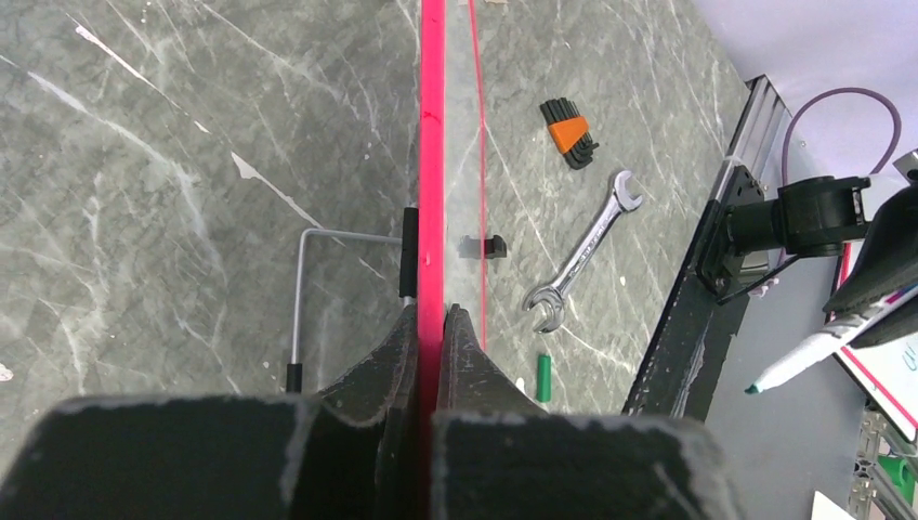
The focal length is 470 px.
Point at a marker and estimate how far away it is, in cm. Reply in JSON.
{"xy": [824, 343], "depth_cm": 19.3}
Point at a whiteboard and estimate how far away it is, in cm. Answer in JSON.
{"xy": [881, 367], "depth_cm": 76.6}
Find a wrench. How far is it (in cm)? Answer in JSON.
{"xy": [549, 295], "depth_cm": 45.0}
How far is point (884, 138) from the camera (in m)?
0.707
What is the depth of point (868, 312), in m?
0.193
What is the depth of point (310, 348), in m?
0.335
